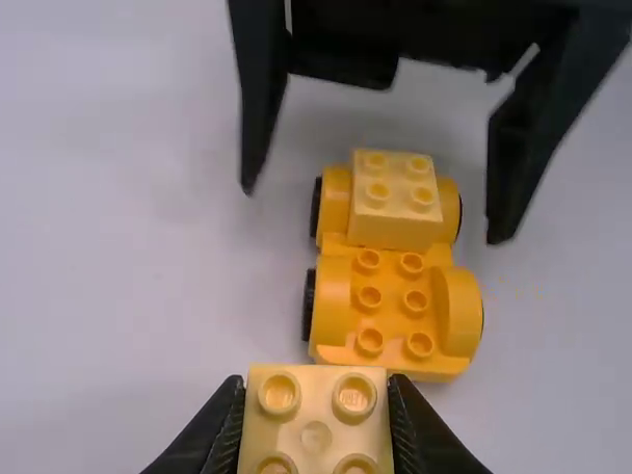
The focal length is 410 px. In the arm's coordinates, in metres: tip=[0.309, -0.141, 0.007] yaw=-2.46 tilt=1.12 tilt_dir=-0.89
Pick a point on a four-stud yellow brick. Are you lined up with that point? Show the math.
Four-stud yellow brick: at (317, 435)
Going straight down, the gripper lands at: (310, 400)
Error right in the image ≈ 0.002 m
Error up in the image ≈ -0.009 m
Image right, in the arm's axes = (cos(yaw), sin(yaw)) = (cos(-2.46), sin(-2.46)) = (-0.777, -0.630)
Image up, in the arm's axes = (-sin(yaw), cos(yaw)) = (0.630, -0.777)
Move = error right * image right + error up * image up = 0.002 * (-0.777, -0.630) + (-0.009) * (0.630, -0.777) = (-0.007, 0.006) m
Goal = tip + move = (0.309, -0.141) + (-0.007, 0.006) = (0.302, -0.135) m
Length of the move = sqrt((-0.007)^2 + 0.006^2) = 0.009 m
Lined up (within 0.02 m)? 0.009 < 0.02, so yes
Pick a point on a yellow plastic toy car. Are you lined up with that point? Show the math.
Yellow plastic toy car: at (390, 301)
Going straight down, the gripper lands at: (310, 400)
Error right in the image ≈ 0.029 m
Error up in the image ≈ 0.044 m
Image right, in the arm's axes = (cos(yaw), sin(yaw)) = (cos(-2.46), sin(-2.46)) = (-0.777, -0.630)
Image up, in the arm's axes = (-sin(yaw), cos(yaw)) = (0.630, -0.777)
Move = error right * image right + error up * image up = 0.029 * (-0.777, -0.630) + 0.044 * (0.630, -0.777) = (0.005, -0.052) m
Goal = tip + move = (0.309, -0.141) + (0.005, -0.052) = (0.314, -0.193) m
Length of the move = sqrt(0.005^2 + (-0.052)^2) = 0.052 m
Lined up (within 0.02 m)? 0.052 >= 0.02, so no
